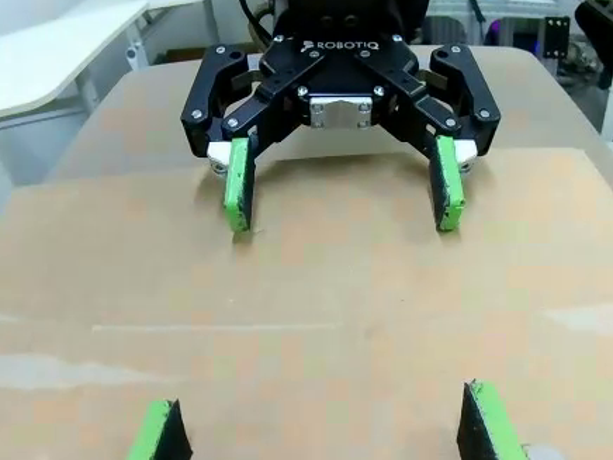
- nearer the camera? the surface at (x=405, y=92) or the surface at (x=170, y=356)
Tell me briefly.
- The surface at (x=170, y=356), by the look of it.
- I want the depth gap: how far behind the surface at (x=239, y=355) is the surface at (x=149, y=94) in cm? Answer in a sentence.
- Depth difference is 46.9 cm.
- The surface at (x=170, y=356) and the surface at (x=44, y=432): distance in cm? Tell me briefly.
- Around 5.7 cm.
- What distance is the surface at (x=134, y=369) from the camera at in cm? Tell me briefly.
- Roughly 17.8 cm from the viewpoint.
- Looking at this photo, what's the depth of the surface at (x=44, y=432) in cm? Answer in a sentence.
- It's about 15.7 cm away.
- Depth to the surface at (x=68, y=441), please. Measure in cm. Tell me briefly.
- About 15.5 cm from the camera.
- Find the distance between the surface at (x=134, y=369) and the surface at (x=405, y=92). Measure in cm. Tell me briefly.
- Just about 16.5 cm.
